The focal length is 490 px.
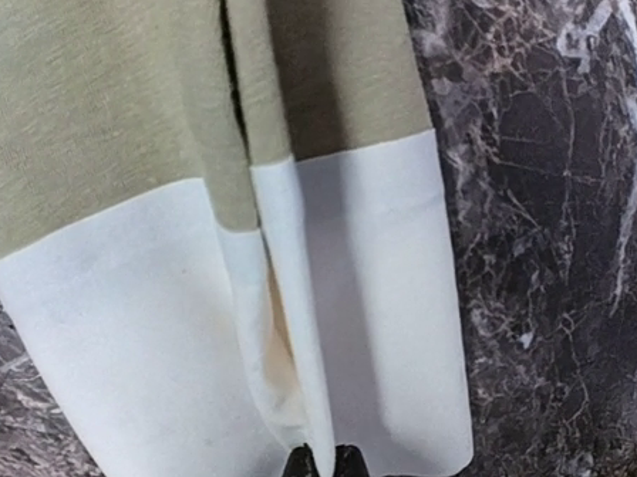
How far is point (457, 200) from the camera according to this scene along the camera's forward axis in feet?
0.304

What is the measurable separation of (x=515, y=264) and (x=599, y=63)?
4.9 centimetres

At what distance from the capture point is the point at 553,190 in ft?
0.313

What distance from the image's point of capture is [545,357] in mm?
105

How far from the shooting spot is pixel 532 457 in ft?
0.372

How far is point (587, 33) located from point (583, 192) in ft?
0.116

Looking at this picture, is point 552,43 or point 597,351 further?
point 597,351

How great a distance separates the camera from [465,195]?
0.093 meters

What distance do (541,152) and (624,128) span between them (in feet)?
0.083

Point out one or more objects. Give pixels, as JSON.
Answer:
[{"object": "cream band", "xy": [164, 330]}]

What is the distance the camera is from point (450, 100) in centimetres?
8.8

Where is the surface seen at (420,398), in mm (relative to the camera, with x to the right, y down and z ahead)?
(22, 34, 99)

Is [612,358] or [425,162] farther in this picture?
[612,358]

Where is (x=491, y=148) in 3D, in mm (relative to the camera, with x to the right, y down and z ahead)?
(34, -18, 91)

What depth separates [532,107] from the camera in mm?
91

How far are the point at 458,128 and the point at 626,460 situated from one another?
120 millimetres

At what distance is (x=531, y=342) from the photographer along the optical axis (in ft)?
0.340
